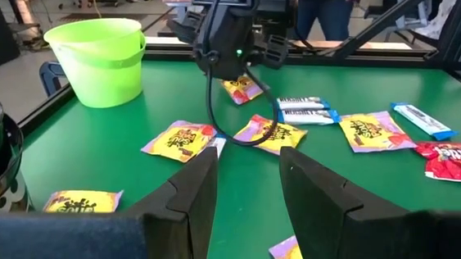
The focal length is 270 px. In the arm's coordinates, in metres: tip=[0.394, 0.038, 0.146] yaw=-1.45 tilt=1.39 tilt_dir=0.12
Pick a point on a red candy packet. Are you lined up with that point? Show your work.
Red candy packet: pixel (458, 164)
Going straight down, the gripper lands: below the image
Offset right in the image: about 0.250 m
Offset up in the image: about 0.146 m
Image right, in the arm's axes = (cos(yaw), sin(yaw)) = (cos(-1.45), sin(-1.45)) = (0.121, -0.993)
Image up, in the arm's axes = (-sin(yaw), cos(yaw)) = (0.993, 0.121)
Move = offset right * image right + offset up * image up = 0.250 * (0.121, -0.993) + 0.146 * (0.993, 0.121) = (0.175, -0.231) m
Goal = tip + move = (0.394, 0.038) + (0.175, -0.231) = (0.569, -0.193) m
Length of the move = sqrt(0.175^2 + (-0.231)^2) = 0.290 m
Lined up (within 0.02 m)? 0.290 >= 0.02, so no
